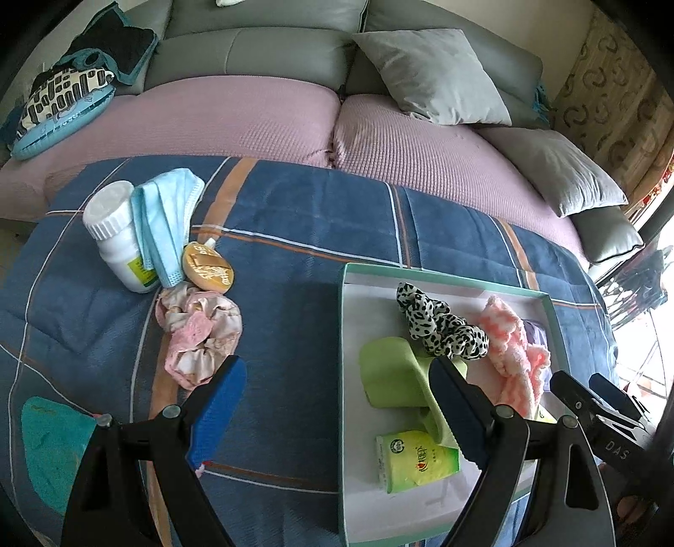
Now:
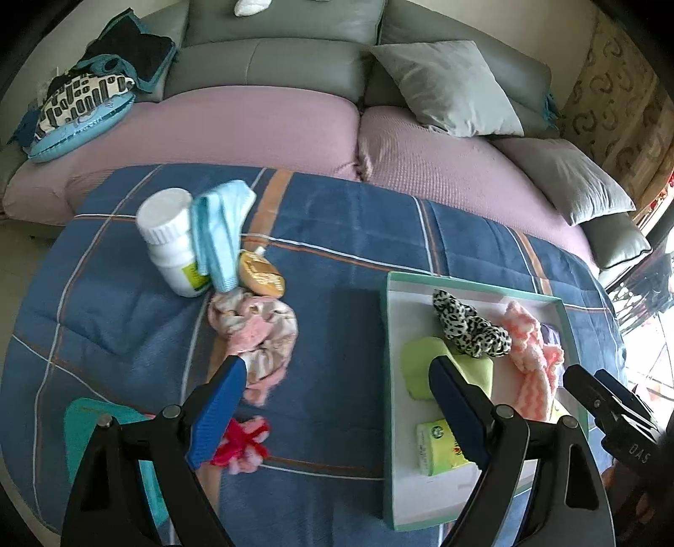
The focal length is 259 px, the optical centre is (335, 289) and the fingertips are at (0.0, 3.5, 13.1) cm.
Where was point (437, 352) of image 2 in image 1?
[402, 355]
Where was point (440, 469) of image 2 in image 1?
[401, 487]
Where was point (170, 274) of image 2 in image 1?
[119, 269]
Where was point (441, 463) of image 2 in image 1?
[401, 480]
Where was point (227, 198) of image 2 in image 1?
[164, 188]
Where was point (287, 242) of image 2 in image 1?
[241, 233]
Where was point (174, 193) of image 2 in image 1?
[119, 186]
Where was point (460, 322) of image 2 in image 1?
[426, 320]
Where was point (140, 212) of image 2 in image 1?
[87, 206]
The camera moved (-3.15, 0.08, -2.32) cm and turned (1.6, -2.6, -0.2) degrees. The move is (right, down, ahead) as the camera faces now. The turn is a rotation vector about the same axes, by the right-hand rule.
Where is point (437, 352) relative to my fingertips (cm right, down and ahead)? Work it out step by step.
Match in image 1: (402, 355)
Lens distortion: too large to triangulate
Estimated depth ≈ 20.7 cm
Right of the camera ≈ 8.8 cm
Down from the camera ≈ 5.4 cm
Offset = (right, down, depth) − fingertips = (8.8, 5.4, 20.7) − (0.0, 3.5, 13.1) = (8.8, 1.9, 7.6) cm
Would closing now pinch that exact spot? no
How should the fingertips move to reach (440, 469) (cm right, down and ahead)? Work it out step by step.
Match in image 1: (401, 487)
Lens distortion: large, but it has little effect on this depth
With the camera's turn undone = (401, 487) rotated by (-1.6, 2.6, 0.2) degrees = (415, 502)
Shift in y = 502 − 469 = 33 px
Pixels from centre = 502 − 289 = 213 px
Depth = (focal length × move down − pixels from centre × move ahead) / shift = (259 × 0.08 − 213 × (-2.32)) / 33 = (20.72 − (-494.16)) / 33 = 514.88 / 33 = 15.6 cm
Right of the camera ≈ 8.3 cm
Down from the camera ≈ 14.3 cm
Offset = (right, down, depth) − fingertips = (8.3, 14.3, 15.6) − (0.0, 3.5, 13.1) = (8.3, 10.8, 2.5) cm
Would closing now pinch that exact spot? no
